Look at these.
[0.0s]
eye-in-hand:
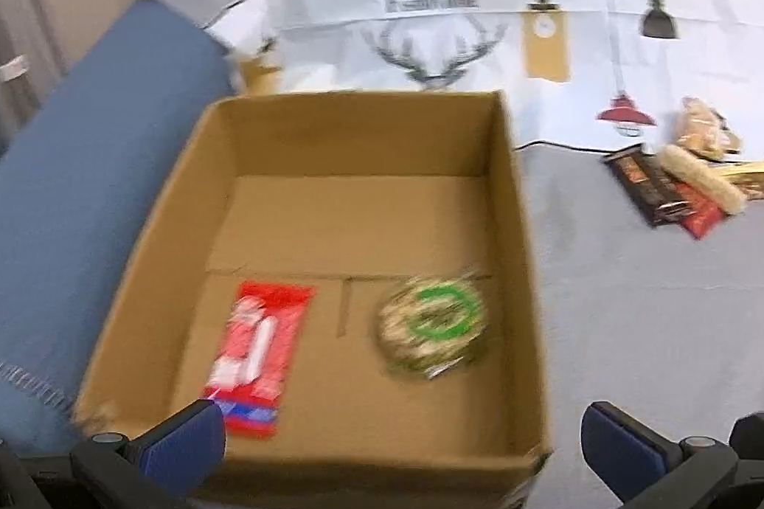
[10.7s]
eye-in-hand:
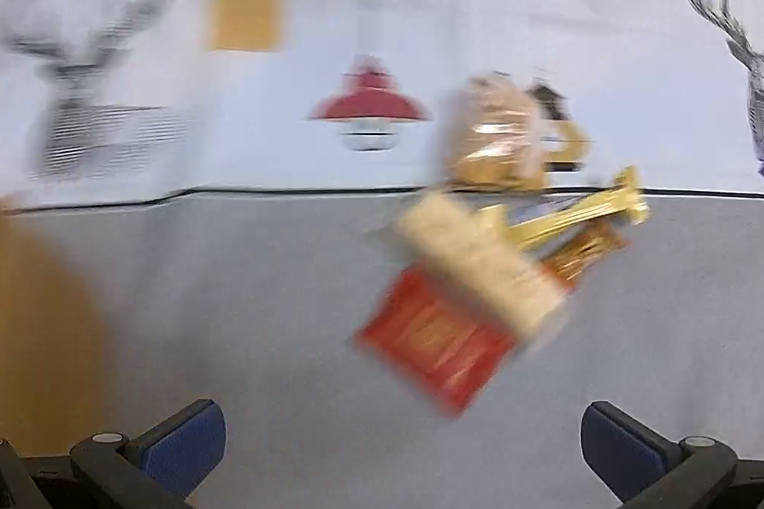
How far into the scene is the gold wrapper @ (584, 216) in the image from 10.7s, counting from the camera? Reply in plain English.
Relative to the camera, the gold wrapper @ (584, 216) in the image from 10.7s sits at a depth of 0.346 m.
